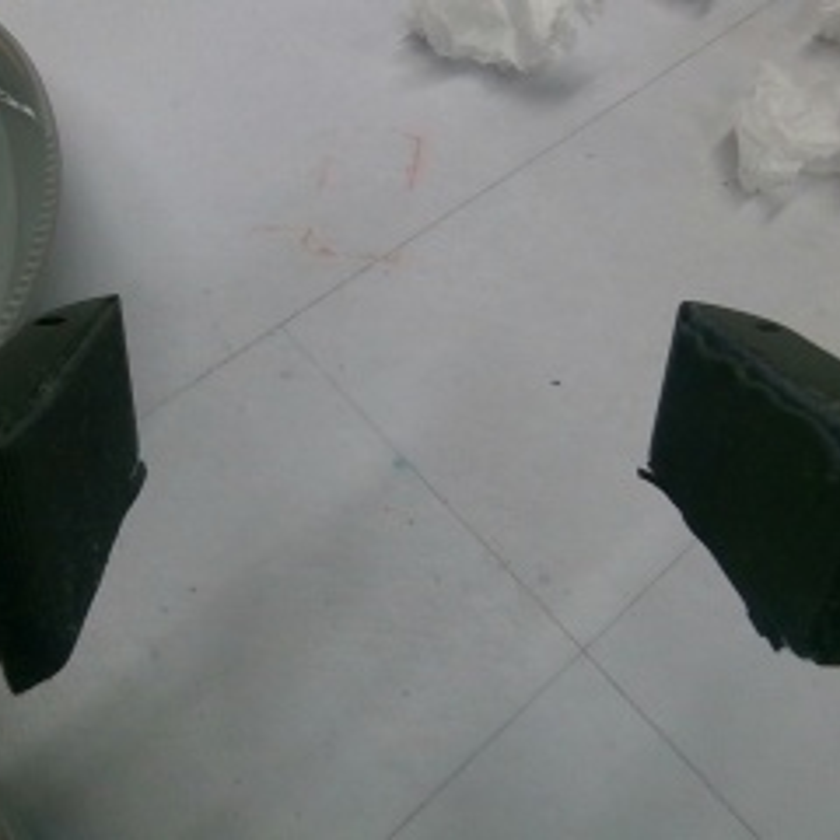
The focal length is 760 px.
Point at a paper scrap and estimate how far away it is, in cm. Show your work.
Position in the image: (505, 33)
Opposite edges: (421, 36), (575, 36)
Size in pixels = 575 - 421 = 154 px
True size ≈ 4.3 cm
Distance from the camera = focal length * true size / size in pixels = 760 * 4.3 / 154 = 21.2 cm
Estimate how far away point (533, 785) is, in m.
0.127
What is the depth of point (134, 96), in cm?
20.4
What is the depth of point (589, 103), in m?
0.204
